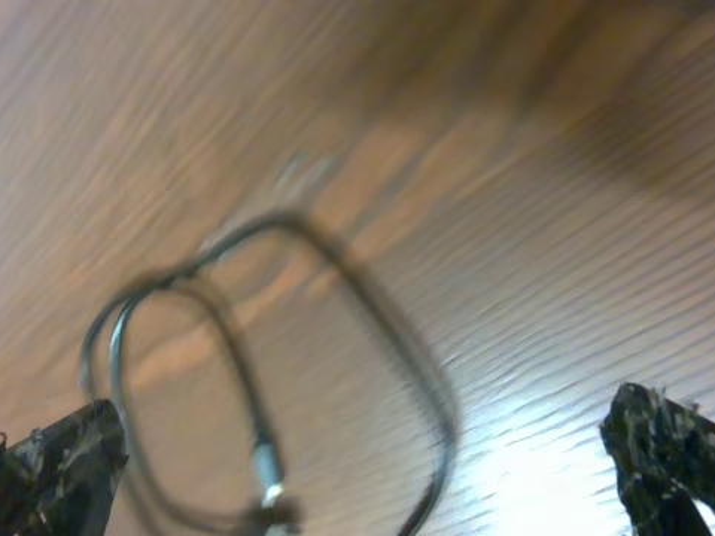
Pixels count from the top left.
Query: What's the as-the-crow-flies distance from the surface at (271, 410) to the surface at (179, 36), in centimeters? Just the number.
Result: 18.3
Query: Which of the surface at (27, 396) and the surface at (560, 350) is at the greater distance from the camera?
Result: surface at (27, 396)
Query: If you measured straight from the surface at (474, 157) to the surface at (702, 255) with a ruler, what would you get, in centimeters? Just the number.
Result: 7.8
